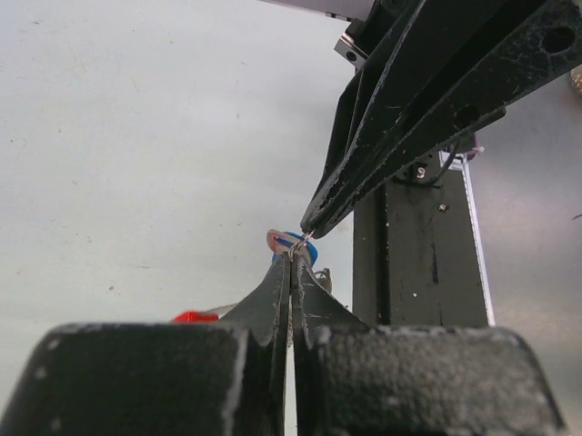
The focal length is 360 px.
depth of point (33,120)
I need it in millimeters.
about 420 mm
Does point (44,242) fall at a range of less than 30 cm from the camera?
no
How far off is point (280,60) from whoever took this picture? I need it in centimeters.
about 54.9 cm
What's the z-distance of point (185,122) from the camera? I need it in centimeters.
about 46.1 cm
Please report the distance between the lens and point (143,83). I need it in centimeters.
about 47.8 cm
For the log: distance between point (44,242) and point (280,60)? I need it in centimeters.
about 40.6 cm
